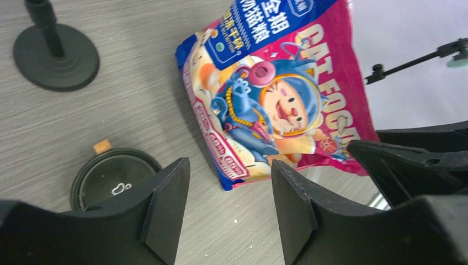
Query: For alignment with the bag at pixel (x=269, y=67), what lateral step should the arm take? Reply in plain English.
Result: The left/right displacement of the bag relative to the tool tip is 4.9 centimetres right.
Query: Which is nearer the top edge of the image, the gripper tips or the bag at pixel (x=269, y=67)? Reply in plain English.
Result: The bag at pixel (x=269, y=67) is closer to the top edge than the gripper tips.
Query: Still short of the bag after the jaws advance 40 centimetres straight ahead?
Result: Nope
